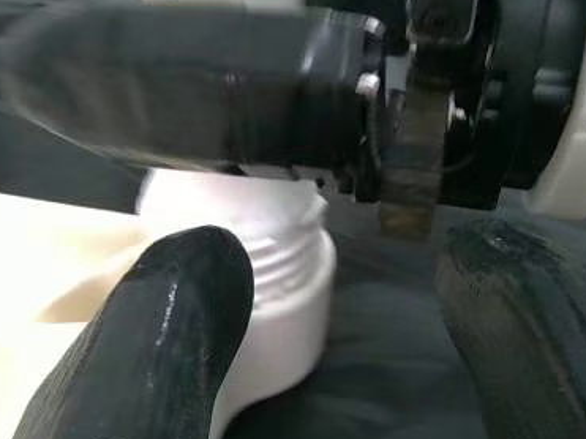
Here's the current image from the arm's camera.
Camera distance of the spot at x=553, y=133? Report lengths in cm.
10.3 centimeters
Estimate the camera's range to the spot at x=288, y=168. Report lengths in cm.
10.3 centimeters
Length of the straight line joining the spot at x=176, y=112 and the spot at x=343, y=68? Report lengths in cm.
2.6 centimeters
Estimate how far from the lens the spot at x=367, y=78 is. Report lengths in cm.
9.6 centimeters
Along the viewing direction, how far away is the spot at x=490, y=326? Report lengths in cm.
7.8 centimeters
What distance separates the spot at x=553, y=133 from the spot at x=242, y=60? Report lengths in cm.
5.1 centimeters
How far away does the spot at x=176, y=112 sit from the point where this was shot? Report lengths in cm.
9.8 centimeters
